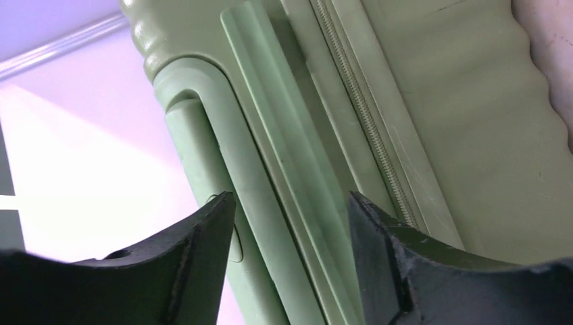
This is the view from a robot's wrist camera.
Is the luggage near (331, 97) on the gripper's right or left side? Right
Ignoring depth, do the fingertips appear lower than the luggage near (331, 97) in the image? Yes
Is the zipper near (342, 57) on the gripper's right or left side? Right
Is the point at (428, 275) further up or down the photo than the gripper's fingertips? Down
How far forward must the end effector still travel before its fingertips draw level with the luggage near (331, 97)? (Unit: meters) 0.061 meters
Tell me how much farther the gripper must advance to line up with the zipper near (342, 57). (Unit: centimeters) 7.7 centimeters
